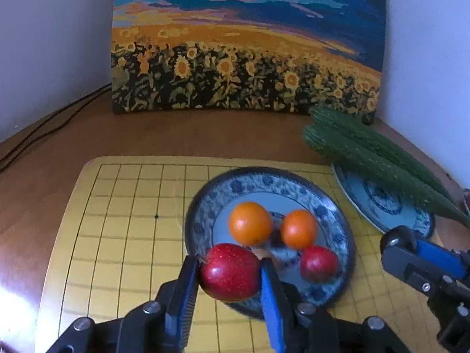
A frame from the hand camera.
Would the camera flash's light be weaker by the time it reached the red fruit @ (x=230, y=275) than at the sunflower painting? no
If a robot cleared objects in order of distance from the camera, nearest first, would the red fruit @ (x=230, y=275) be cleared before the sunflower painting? yes
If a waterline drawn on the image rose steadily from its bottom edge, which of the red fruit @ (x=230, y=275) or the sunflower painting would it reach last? the sunflower painting
